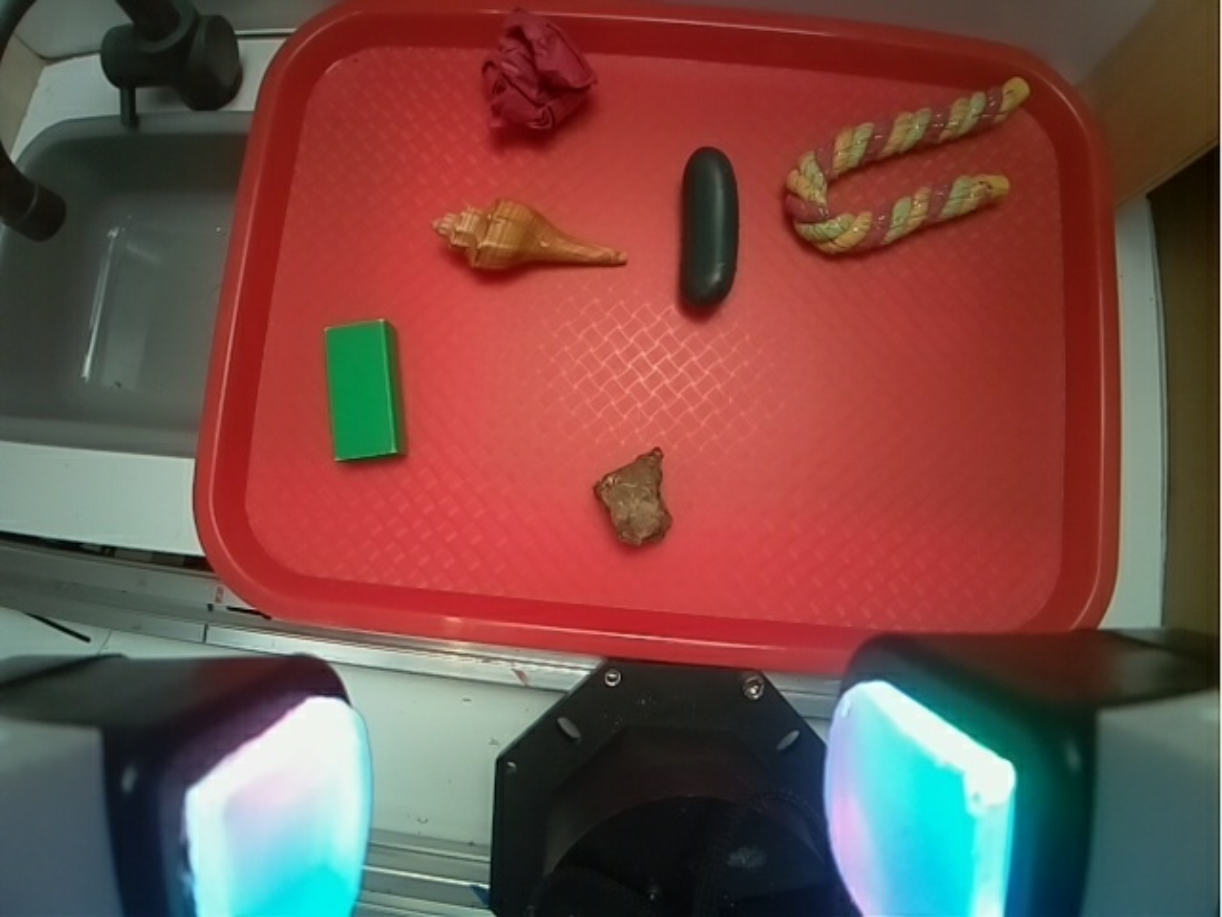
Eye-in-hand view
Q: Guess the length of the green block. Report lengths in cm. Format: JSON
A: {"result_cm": 6.6}
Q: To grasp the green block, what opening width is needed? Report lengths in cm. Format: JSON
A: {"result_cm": 3.5}
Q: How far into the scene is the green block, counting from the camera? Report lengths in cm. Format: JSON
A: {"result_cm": 30.0}
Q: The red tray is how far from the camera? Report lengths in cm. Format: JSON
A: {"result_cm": 28.5}
